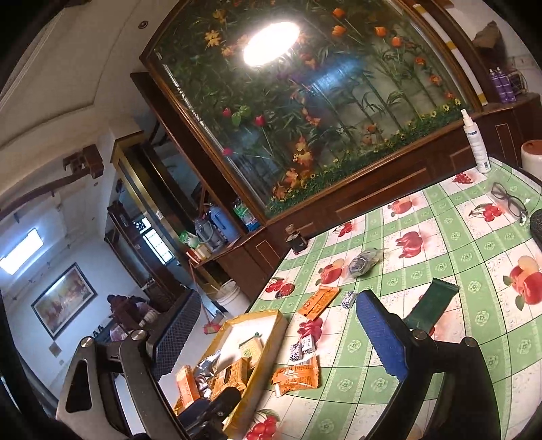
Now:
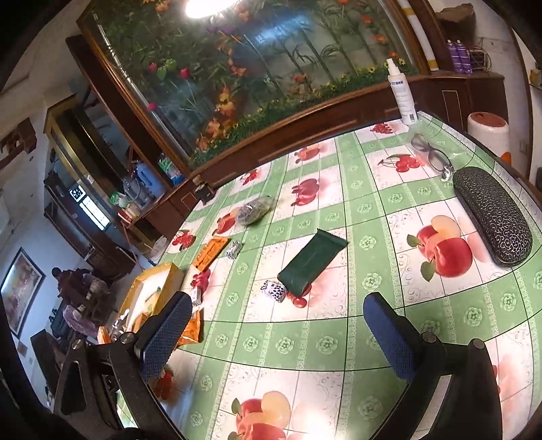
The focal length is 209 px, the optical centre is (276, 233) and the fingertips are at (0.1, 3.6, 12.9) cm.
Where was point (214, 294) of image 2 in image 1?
[331, 341]
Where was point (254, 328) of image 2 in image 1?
[383, 370]
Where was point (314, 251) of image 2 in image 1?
[433, 298]
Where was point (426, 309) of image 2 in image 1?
[521, 332]
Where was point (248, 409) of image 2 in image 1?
out of view
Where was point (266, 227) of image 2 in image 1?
[378, 278]
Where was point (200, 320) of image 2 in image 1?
[317, 366]
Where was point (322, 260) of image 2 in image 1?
[441, 305]
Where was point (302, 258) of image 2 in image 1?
[424, 305]
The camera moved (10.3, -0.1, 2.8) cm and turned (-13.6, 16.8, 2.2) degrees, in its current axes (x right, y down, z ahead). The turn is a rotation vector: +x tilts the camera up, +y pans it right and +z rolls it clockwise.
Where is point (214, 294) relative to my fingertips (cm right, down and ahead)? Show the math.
In image 1: (331, 341)
Lens distortion: too large to triangulate
Depth ≈ 33.0 cm
Right of the camera ≈ -10.4 cm
Down from the camera ≈ 10.3 cm
Offset = (right, down, depth) - fingertips = (-10.4, 10.3, 33.0) - (0.1, 3.6, 12.9) = (-10.5, 6.7, 20.1) cm
Would closing now pinch that exact spot? no
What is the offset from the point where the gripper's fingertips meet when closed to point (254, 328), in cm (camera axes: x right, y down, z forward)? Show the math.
In image 1: (383, 370)
Lens distortion: too large to triangulate
Depth ≈ 24.4 cm
Right of the camera ≈ -2.7 cm
Down from the camera ≈ 12.0 cm
Offset = (right, down, depth) - fingertips = (-2.7, 12.0, 24.4) - (0.1, 3.6, 12.9) = (-2.8, 8.4, 11.5) cm
Would closing now pinch that exact spot? no
